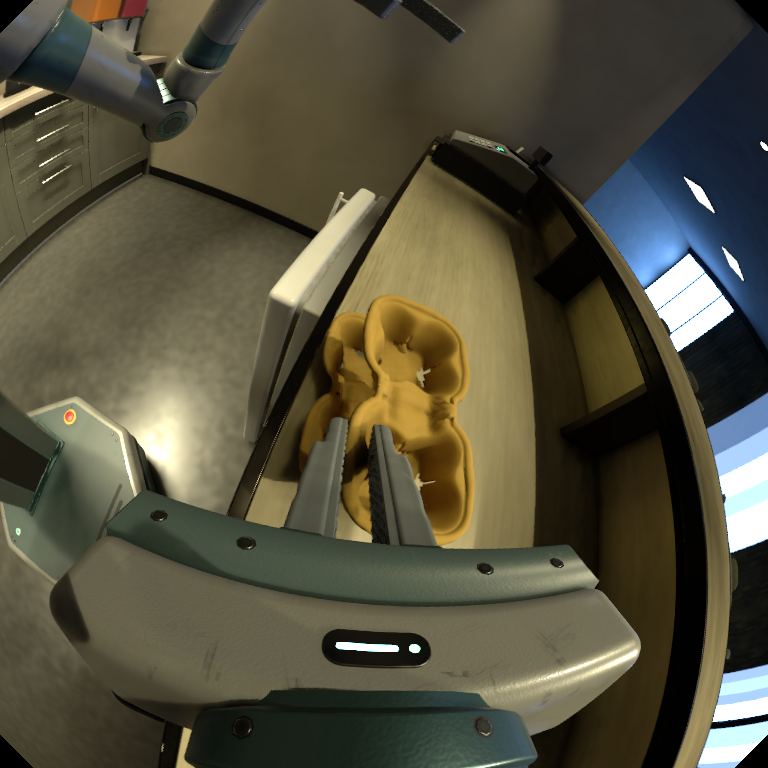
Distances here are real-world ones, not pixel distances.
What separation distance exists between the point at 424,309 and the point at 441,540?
0.662ft

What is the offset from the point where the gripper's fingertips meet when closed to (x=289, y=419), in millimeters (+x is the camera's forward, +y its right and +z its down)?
(95, -76, -1)

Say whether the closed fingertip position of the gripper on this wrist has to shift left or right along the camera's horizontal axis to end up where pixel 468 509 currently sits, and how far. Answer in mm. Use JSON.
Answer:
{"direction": "right", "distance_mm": 77}

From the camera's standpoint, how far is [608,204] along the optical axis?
6.220 m

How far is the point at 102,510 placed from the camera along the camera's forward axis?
54.9 centimetres

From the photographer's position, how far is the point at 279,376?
2.153 ft

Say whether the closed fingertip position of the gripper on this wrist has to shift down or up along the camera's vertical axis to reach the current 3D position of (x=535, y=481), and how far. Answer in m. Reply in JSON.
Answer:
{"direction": "down", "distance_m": 0.110}

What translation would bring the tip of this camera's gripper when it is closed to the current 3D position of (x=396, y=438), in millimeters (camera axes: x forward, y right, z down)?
(30, 27, 5)

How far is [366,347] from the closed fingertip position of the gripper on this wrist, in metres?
0.070

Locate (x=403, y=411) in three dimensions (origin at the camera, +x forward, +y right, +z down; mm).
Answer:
(239, 15, 21)

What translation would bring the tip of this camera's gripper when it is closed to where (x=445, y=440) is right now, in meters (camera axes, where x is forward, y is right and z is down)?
(0.035, 0.066, 0.009)

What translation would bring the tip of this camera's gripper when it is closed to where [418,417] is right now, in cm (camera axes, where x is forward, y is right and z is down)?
(3.9, 4.4, -1.0)

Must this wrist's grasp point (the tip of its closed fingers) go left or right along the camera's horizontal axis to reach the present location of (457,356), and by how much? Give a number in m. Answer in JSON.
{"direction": "right", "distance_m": 0.085}

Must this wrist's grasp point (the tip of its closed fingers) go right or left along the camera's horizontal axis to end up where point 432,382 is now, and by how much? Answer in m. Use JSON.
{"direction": "right", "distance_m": 0.062}

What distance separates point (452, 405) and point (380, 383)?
6.3 centimetres

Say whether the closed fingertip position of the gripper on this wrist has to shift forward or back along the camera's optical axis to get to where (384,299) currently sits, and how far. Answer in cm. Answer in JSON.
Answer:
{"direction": "forward", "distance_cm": 6.7}

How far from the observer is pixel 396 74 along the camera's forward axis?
3.056 feet

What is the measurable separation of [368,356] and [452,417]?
8.1 centimetres

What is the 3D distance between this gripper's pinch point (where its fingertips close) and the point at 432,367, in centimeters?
11.7

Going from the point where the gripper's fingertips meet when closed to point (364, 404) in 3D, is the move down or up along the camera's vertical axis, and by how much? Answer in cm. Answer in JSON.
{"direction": "up", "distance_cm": 2.2}
